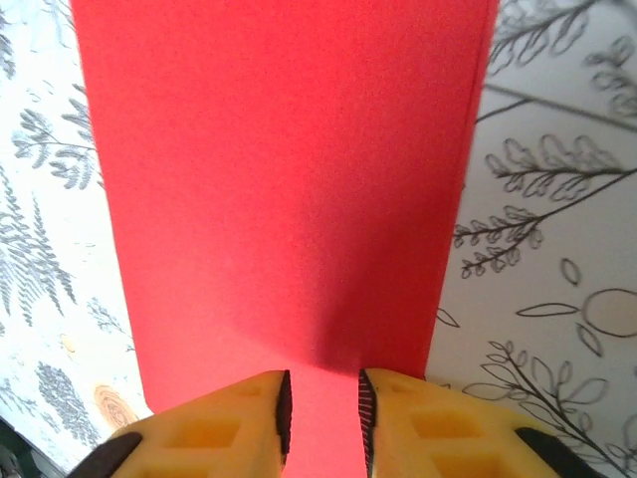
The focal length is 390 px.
Input: The paper @ (x=279, y=179) is how far from the camera? No need to be exact.
Output: 9 centimetres
Input: do i go right to grab the paper @ (x=279, y=179)? Return a boolean.
Output: false
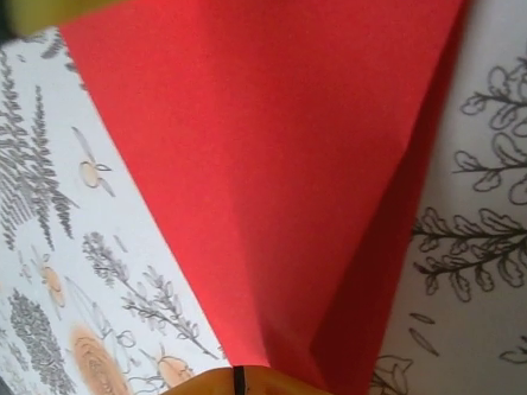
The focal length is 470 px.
Input: The sheet @ (x=290, y=144) is how far from the camera? No need to be exact.
Output: 8 centimetres
